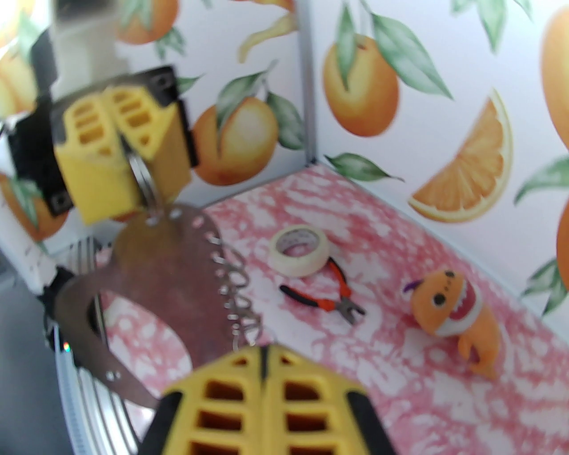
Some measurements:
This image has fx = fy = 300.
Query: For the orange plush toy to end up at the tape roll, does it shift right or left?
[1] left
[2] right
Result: [1] left
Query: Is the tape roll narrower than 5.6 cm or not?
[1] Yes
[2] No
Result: [2] No
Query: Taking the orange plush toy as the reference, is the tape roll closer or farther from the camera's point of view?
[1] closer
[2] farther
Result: [2] farther
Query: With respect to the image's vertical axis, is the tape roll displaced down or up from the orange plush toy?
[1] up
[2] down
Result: [1] up
